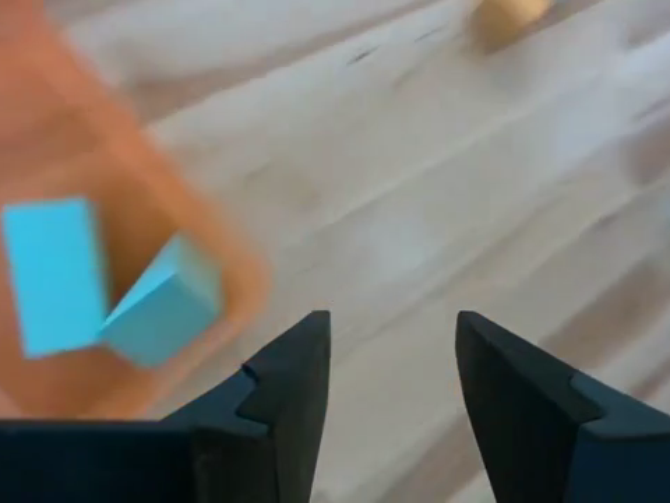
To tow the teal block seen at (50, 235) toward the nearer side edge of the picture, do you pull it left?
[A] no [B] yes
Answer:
[B]
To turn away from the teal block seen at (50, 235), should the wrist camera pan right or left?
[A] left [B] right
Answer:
[B]
